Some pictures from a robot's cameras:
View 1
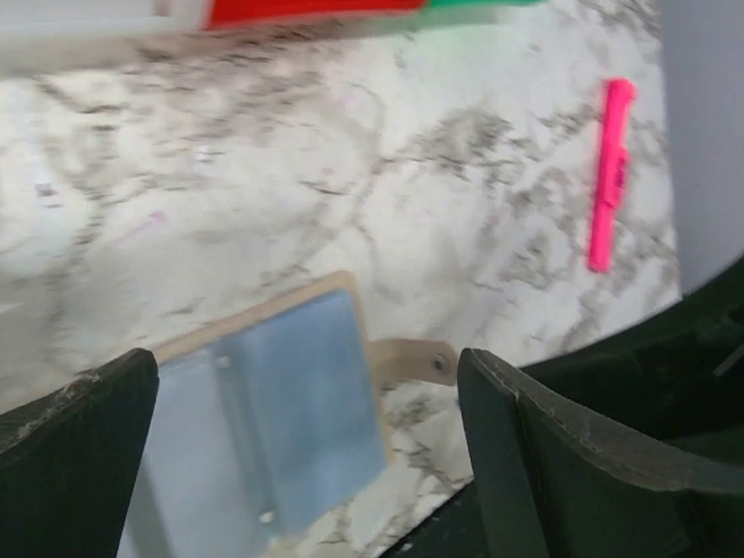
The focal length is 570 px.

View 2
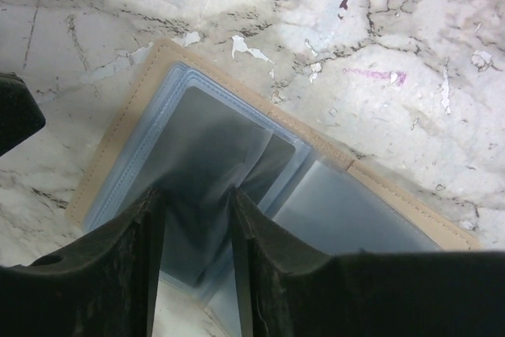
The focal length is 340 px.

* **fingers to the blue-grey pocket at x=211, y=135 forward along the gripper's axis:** 25 mm
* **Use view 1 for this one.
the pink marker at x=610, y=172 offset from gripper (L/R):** Right 229 mm
